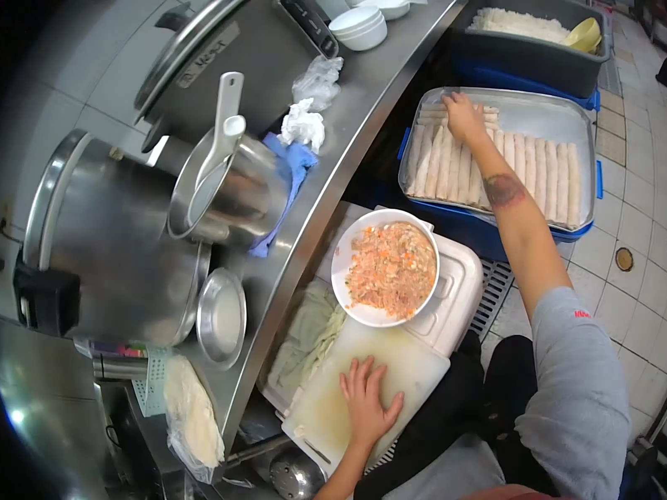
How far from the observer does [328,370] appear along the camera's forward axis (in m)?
0.483

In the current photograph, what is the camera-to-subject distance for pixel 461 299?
0.386m

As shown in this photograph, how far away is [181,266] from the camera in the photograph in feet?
1.494

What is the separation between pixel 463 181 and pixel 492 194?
0.155 m

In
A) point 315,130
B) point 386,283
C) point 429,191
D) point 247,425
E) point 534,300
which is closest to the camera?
point 534,300

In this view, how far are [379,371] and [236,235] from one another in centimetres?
33.0

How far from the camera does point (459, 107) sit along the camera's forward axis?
41.1 centimetres

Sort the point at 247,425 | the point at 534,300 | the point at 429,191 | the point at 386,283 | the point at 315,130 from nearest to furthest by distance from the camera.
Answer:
1. the point at 534,300
2. the point at 315,130
3. the point at 386,283
4. the point at 429,191
5. the point at 247,425

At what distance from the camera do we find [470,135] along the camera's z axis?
0.384 metres

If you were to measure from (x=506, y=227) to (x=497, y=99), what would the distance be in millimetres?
427

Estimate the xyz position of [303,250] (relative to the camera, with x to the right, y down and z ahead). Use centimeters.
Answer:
(-4.2, 0.1, 36.1)

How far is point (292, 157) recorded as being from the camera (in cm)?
39.7

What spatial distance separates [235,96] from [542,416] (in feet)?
1.565

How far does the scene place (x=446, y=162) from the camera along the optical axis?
52.1 centimetres

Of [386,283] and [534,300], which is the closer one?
[534,300]

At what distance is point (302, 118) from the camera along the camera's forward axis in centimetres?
36.0

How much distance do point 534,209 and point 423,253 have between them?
7.22 inches

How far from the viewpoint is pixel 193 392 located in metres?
0.409

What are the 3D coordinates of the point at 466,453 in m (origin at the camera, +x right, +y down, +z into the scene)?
(0.132, 0.218, 0.181)

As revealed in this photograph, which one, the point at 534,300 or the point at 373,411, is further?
the point at 373,411

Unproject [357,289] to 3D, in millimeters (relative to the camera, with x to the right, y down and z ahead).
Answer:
(42, 71, 460)

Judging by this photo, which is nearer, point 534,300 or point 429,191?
point 534,300

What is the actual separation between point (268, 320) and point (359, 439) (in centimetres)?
26.0
